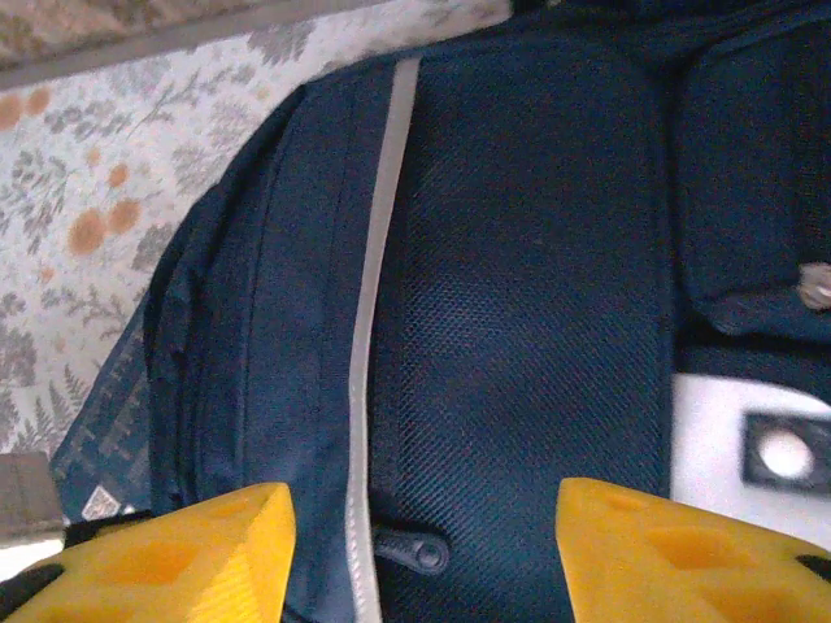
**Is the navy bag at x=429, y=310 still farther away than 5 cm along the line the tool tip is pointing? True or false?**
true

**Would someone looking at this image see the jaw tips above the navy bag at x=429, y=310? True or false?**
false

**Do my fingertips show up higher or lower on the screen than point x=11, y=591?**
higher

